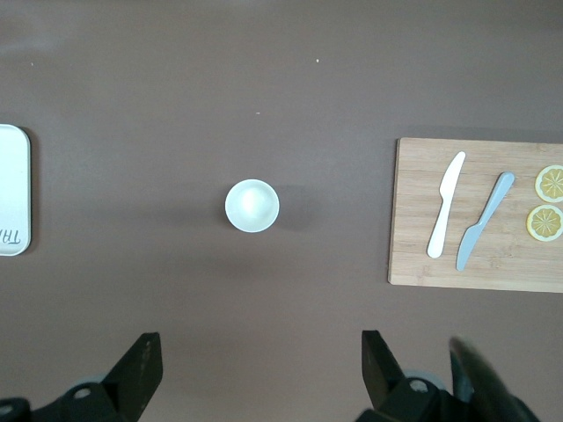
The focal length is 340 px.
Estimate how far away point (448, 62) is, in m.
0.540
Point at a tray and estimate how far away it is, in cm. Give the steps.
Location: (13, 188)
Endpoints: (15, 127), (15, 255)
Size in pixels = 255 - 127 = 128 px
Actual size ≈ 21.8 cm
Depth = focal length × actual size / size in pixels = 340 × 21.8 / 128 = 57.9 cm
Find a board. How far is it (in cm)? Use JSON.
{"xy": [479, 215], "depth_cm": 54.3}
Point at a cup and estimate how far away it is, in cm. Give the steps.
Location: (252, 205)
Endpoints: (224, 206), (279, 206)
Size in pixels = 279 - 224 = 55 px
Actual size ≈ 7.9 cm
Depth = focal length × actual size / size in pixels = 340 × 7.9 / 55 = 48.8 cm
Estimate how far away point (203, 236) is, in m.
0.573
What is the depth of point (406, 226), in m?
0.549
